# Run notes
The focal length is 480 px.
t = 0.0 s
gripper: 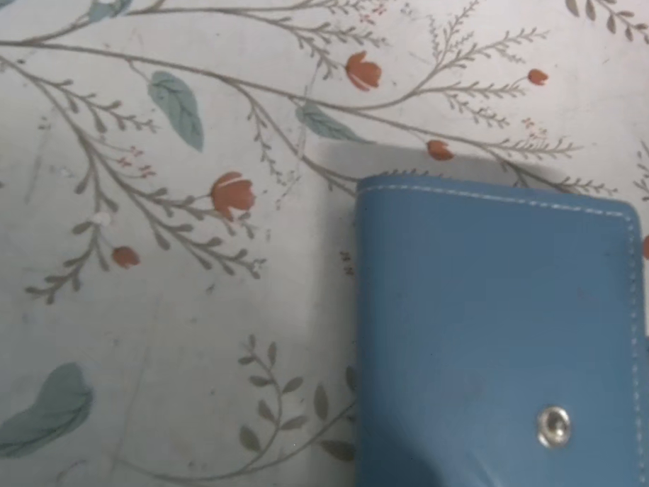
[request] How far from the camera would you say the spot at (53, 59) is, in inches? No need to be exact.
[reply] 5 inches
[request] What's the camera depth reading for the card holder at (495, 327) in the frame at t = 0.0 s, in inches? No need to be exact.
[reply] 4 inches
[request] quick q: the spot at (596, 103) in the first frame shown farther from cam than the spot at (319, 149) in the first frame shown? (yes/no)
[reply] yes
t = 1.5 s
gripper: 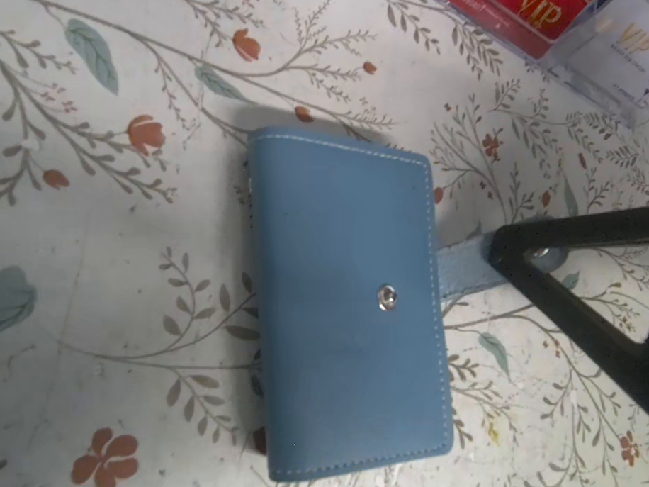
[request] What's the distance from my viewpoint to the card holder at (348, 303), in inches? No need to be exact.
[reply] 6 inches
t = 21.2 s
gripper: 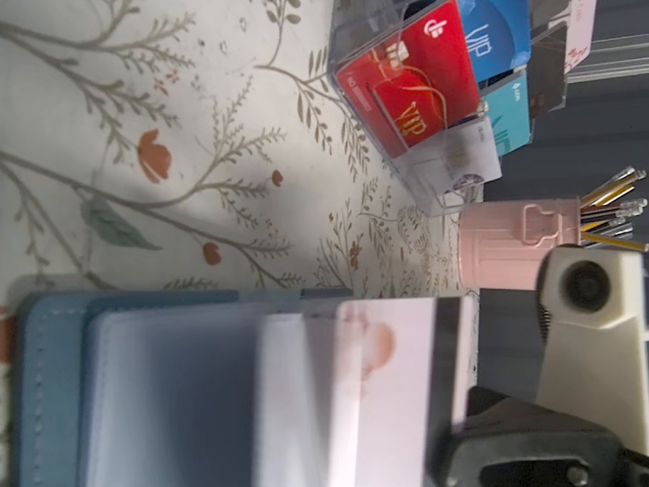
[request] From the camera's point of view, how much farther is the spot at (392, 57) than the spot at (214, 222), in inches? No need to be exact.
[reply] 3 inches
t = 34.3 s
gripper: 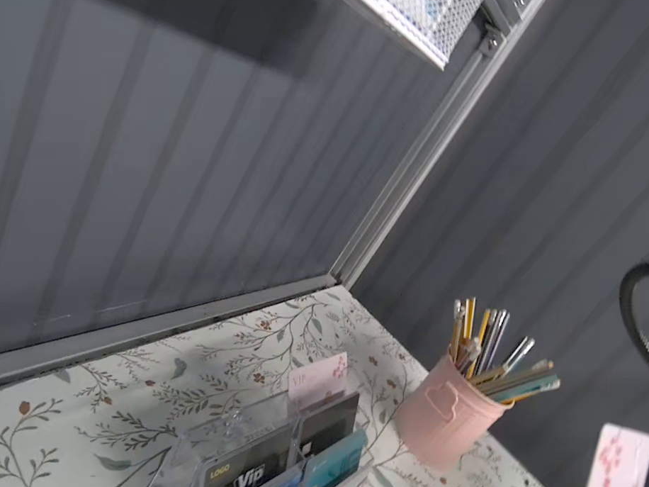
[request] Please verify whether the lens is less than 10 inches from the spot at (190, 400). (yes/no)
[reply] no
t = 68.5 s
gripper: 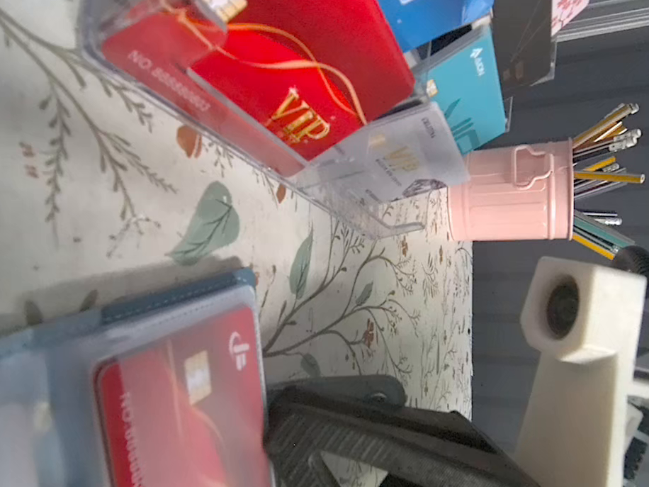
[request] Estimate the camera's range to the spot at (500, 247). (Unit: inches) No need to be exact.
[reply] 27 inches
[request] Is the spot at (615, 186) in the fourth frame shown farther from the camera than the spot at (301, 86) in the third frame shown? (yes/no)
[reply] yes
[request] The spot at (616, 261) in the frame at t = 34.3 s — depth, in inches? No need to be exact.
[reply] 26 inches
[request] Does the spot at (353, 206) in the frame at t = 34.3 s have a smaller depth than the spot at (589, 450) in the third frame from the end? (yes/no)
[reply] no
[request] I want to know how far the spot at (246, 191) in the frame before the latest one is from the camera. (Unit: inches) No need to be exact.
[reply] 21 inches
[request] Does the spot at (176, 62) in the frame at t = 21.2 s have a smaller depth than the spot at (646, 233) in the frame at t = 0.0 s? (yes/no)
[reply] yes
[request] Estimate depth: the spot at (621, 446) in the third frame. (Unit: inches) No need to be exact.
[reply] 7 inches
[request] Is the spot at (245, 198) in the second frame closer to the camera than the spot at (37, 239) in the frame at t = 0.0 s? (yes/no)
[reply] no
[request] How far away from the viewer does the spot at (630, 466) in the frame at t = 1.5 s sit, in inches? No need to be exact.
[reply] 10 inches
